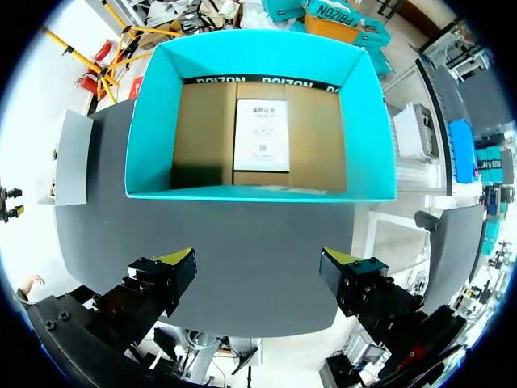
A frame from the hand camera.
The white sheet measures 11.1 centimetres across.
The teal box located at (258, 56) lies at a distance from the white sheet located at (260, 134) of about 16.8 centimetres.
